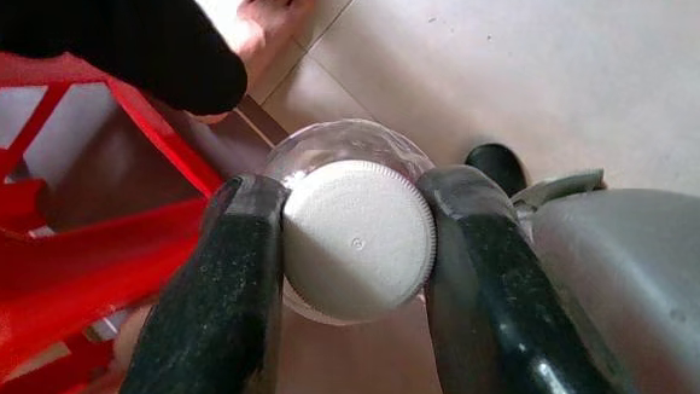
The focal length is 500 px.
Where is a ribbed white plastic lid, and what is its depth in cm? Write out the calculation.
Pixel: (360, 236)
Edges: (359, 161), (359, 320)
Apparent size = 320 - 161 = 159 px
Actual size: about 2.8 cm
Distance = focal length * actual size / apparent size = 500 * 2.8 / 159 = 8.8 cm
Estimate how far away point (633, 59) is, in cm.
57.9
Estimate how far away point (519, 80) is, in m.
0.608
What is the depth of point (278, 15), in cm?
65.4
